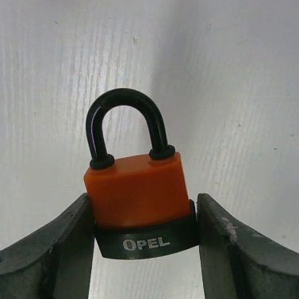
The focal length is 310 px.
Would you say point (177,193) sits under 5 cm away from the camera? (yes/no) No
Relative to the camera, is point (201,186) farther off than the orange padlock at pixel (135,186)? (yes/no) Yes
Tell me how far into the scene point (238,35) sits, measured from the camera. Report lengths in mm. 181 mm
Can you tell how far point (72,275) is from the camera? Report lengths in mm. 60 mm
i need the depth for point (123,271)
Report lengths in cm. 24.3 cm
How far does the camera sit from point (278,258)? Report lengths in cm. 6.8 cm
